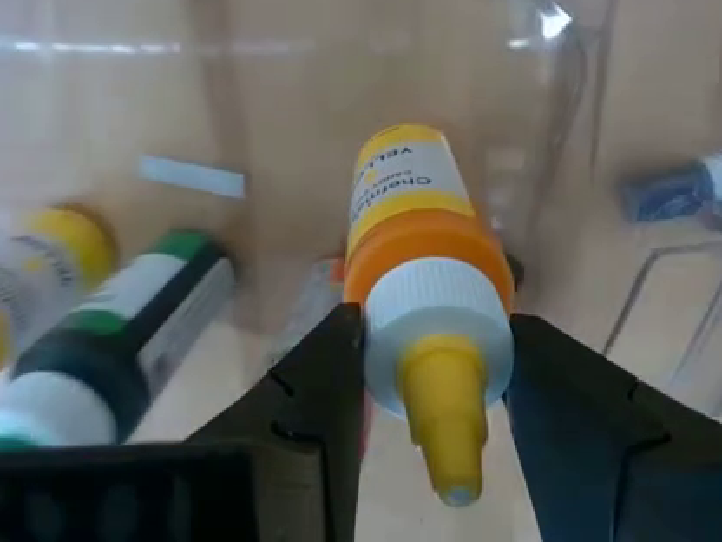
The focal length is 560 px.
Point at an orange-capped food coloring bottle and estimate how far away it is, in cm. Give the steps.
Position in the image: (429, 275)
Endpoints: (365, 314), (507, 314)
Size in pixels = 507 − 365 = 142 px
True size ≈ 2.4 cm
Distance = focal length × true size / size in pixels = 560 × 2.4 / 142 = 9.5 cm
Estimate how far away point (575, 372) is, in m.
0.078
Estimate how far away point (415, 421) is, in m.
0.085
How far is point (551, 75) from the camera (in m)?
0.185
